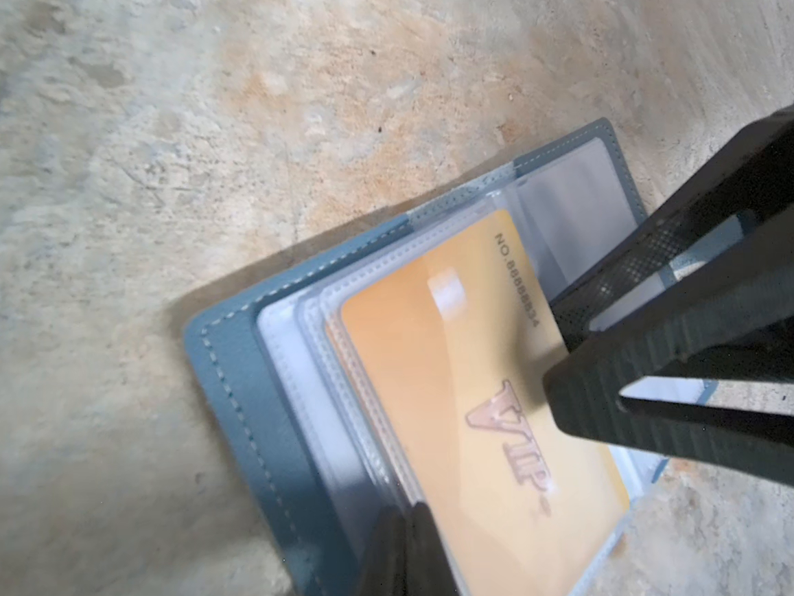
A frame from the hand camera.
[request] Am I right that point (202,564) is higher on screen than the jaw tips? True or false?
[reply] False
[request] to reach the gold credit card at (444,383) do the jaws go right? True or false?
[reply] True
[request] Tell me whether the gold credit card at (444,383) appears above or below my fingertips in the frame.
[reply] Above
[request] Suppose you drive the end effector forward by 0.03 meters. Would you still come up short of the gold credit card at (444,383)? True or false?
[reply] False
